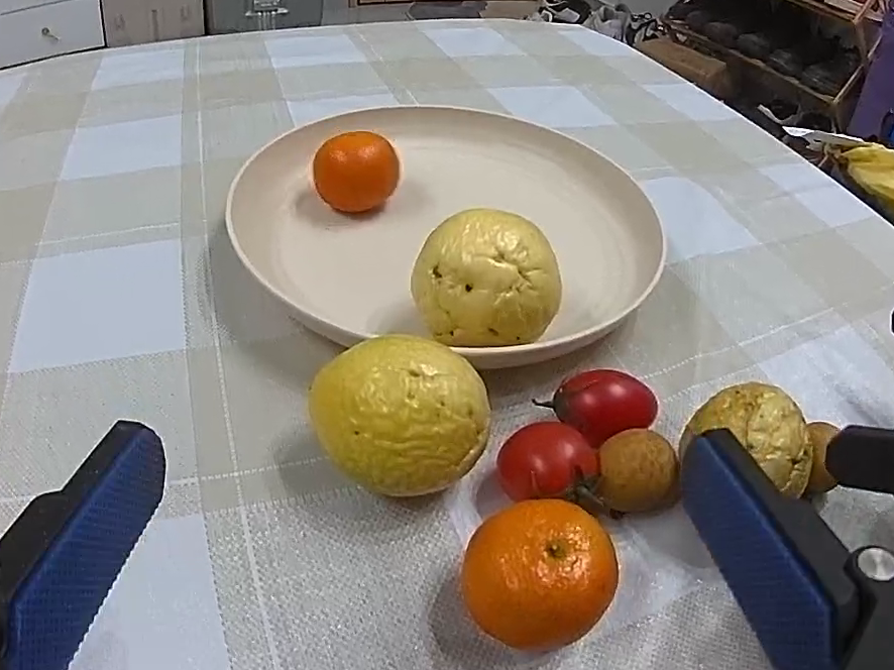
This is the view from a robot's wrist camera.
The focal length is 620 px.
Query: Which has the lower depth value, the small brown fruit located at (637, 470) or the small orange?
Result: The small brown fruit, I think.
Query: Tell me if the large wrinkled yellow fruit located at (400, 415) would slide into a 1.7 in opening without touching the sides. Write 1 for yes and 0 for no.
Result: 0
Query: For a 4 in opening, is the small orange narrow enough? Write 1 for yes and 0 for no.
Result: 1
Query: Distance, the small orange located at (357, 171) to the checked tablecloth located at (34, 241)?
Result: I get 7 in.
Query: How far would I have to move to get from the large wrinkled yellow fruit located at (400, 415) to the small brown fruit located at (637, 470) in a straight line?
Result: Estimated: 3 in.
